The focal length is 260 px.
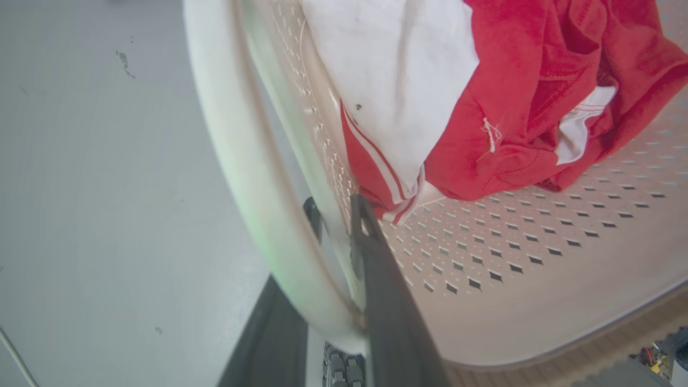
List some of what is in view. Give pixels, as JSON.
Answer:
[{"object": "white handle", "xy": [236, 160]}]

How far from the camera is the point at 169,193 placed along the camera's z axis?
0.39 meters

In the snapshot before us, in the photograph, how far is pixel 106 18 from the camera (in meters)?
0.35

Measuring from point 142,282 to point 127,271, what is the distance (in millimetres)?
29

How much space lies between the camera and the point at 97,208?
386mm

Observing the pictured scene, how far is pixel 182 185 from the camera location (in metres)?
0.39

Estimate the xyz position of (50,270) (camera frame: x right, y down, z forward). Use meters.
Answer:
(-0.471, 0.137, 0.396)

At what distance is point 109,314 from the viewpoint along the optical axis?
0.41 metres

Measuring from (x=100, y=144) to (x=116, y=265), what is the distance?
0.19m

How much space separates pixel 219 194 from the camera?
1.276 feet

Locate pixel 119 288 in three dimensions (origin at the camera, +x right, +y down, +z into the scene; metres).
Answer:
(-0.360, 0.166, 0.408)

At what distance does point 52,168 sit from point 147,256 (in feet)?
0.62

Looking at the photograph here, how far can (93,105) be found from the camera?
1.191 ft

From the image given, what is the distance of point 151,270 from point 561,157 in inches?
21.11

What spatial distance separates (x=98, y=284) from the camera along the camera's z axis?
404 mm
